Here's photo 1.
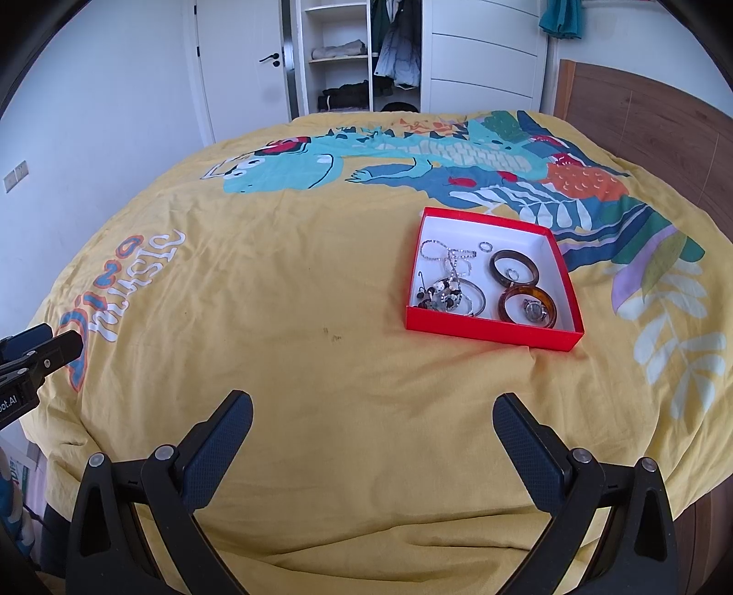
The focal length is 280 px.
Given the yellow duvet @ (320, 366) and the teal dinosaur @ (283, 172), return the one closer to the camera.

The yellow duvet is closer to the camera.

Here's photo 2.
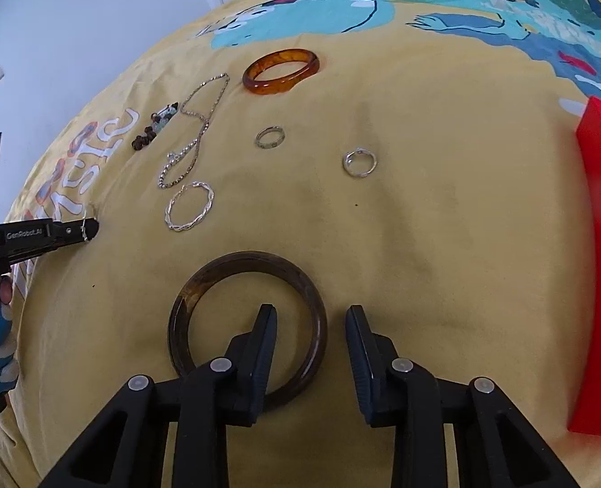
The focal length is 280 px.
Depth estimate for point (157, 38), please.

Close to 51.1 inches.

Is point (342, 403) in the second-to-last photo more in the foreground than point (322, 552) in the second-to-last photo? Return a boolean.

False

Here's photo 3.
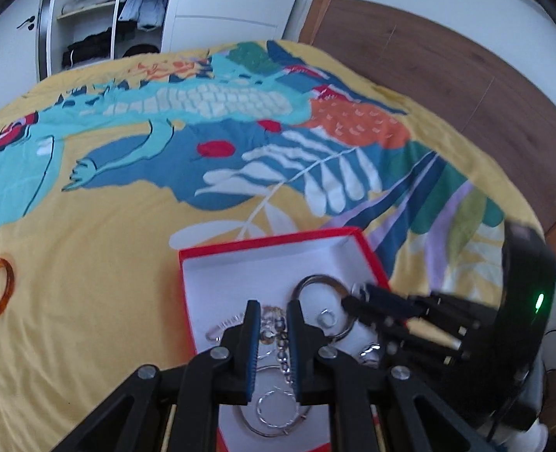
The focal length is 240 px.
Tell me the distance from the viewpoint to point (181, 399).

Point (181, 399) sits about 1.9 inches away.

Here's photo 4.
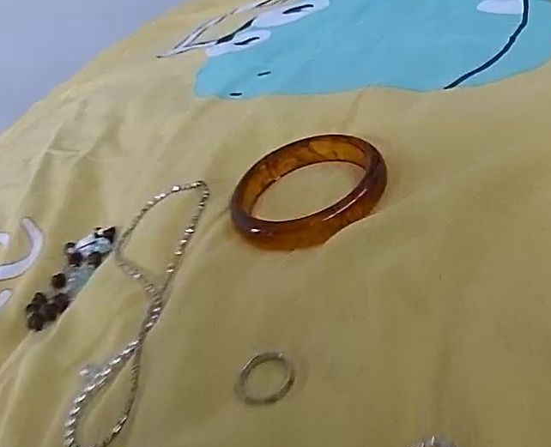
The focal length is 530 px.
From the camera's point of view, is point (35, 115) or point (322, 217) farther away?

It's point (35, 115).

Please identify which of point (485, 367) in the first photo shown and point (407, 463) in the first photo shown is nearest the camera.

Closer: point (407, 463) in the first photo shown

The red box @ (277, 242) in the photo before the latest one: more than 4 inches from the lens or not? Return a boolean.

True

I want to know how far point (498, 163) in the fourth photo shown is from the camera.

The depth is 8.7 inches.

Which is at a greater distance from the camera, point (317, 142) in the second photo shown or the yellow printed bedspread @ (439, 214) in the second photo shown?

point (317, 142) in the second photo shown

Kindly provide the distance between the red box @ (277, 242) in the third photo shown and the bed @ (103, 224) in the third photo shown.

Around 8.0 inches.

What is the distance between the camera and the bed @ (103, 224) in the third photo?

8.7 inches, roughly.

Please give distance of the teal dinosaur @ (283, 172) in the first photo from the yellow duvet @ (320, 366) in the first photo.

About 21.7 inches.

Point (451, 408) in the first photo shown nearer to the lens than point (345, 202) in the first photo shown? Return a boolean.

True

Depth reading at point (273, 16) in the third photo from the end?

Roughly 14.7 inches.

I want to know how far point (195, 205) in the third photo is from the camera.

10.6 inches, roughly.

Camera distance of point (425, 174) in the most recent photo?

About 9.1 inches from the camera.

